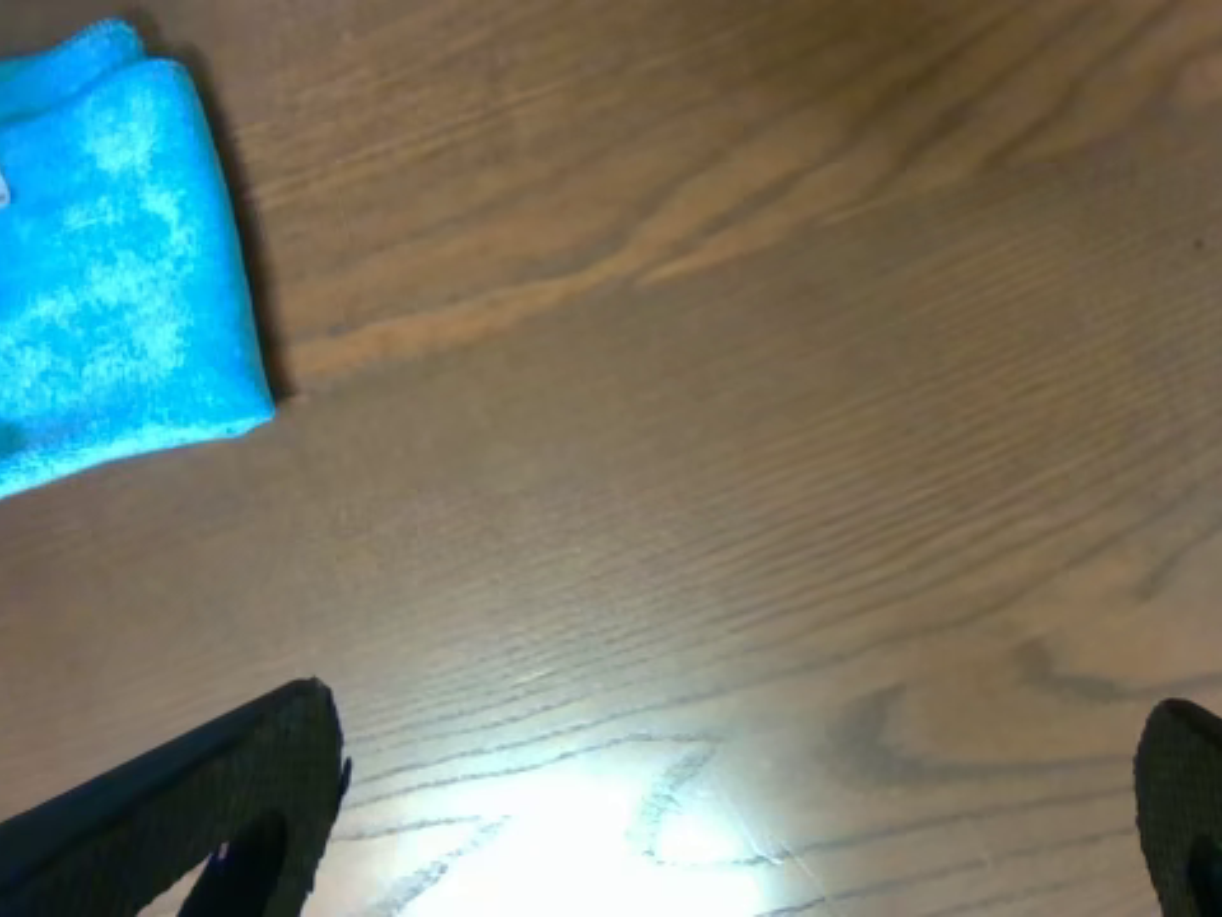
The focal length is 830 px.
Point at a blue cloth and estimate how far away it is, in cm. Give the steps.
Pixel: (95, 360)
Endpoints: (5, 61), (104, 459)
Apparent size = sqrt((104 - 5)^2 + (459 - 61)^2) = 410 px
Actual size: about 15.5 cm
Distance = focal length * actual size / apparent size = 830 * 15.5 / 410 = 31.4 cm
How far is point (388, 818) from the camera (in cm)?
32.5
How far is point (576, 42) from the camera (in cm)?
32.9
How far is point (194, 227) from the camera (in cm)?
30.8
